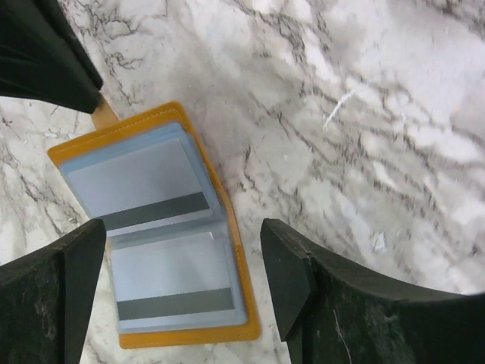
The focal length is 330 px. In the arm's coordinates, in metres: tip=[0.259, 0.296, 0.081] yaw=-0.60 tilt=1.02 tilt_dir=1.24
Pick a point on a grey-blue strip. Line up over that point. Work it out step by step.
Grey-blue strip: pixel (206, 301)
Going straight down, the gripper lands at: (226, 221)
Gap right in the picture ≈ -0.015 m
Gap up in the picture ≈ -0.050 m
Picture right, in the arm's axes = (cos(yaw), sin(yaw)) = (cos(-0.60), sin(-0.60)) = (0.825, -0.565)
Picture up, in the arm's axes = (-sin(yaw), cos(yaw)) = (0.565, 0.825)
Move = gap right · picture right + gap up · picture up = -0.015 · (0.825, -0.565) + (-0.050) · (0.565, 0.825) = (-0.041, -0.033) m
Target = tip + move = (0.259, 0.296) + (-0.041, -0.033) = (0.218, 0.263) m
Distance to move = √((-0.041)² + (-0.033)²) = 0.053 m
Lined up before the move (within 0.02 m)? 0.053 ≥ 0.02, so no
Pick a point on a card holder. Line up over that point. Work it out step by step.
Card holder: pixel (136, 170)
Going straight down, the gripper lands at: (226, 221)
Gap right in the picture ≈ -0.047 m
Gap up in the picture ≈ 0.031 m
Picture right, in the arm's axes = (cos(yaw), sin(yaw)) = (cos(-0.60), sin(-0.60)) = (0.825, -0.565)
Picture up, in the arm's axes = (-sin(yaw), cos(yaw)) = (0.565, 0.825)
Move = gap right · picture right + gap up · picture up = -0.047 · (0.825, -0.565) + 0.031 · (0.565, 0.825) = (-0.021, 0.052) m
Target = tip + move = (0.259, 0.296) + (-0.021, 0.052) = (0.238, 0.348) m
Distance to move = √((-0.021)² + 0.052²) = 0.056 m
Lined up before the move (within 0.02 m)? 0.056 ≥ 0.02, so no
